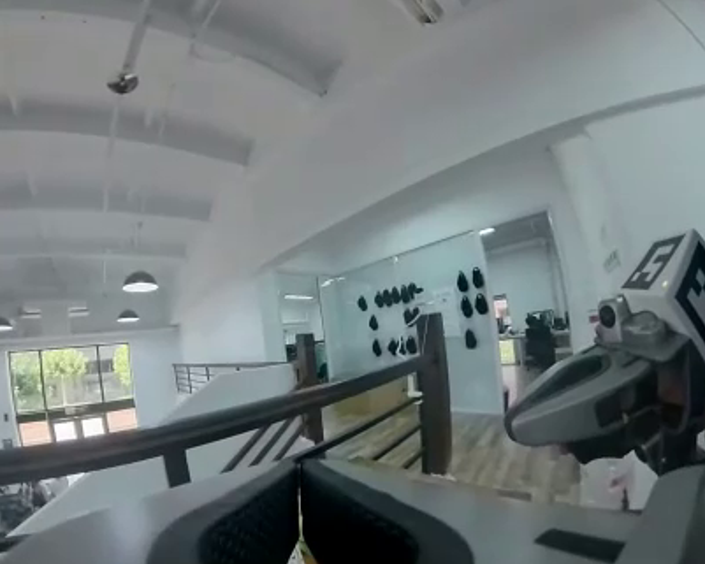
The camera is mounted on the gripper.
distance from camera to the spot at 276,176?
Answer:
The camera is separated from the spot at 276,176 by 291.5 centimetres.
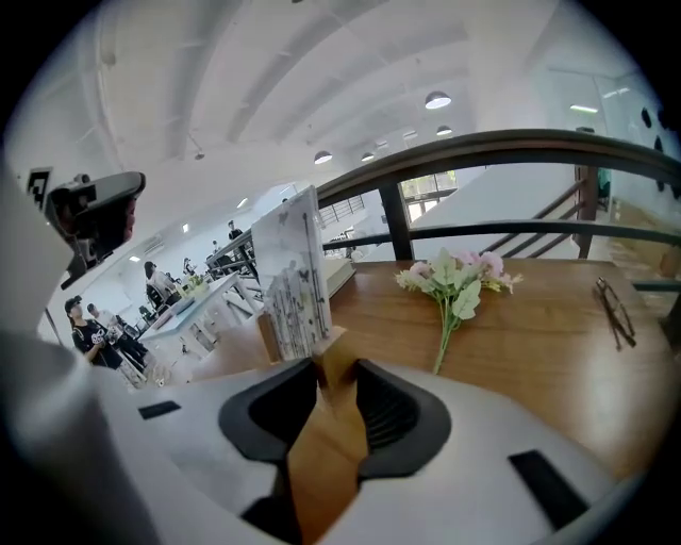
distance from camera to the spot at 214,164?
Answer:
The camera is separated from the spot at 214,164 by 301.7 centimetres.
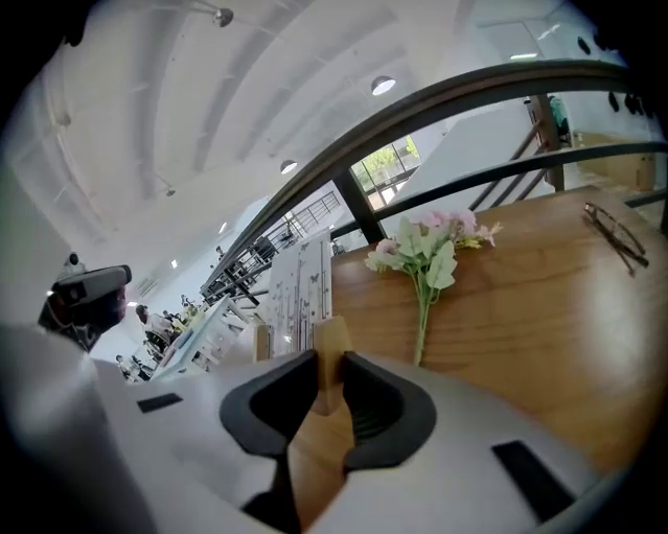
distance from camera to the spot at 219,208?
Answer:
The camera is separated from the spot at 219,208 by 383.5 centimetres.
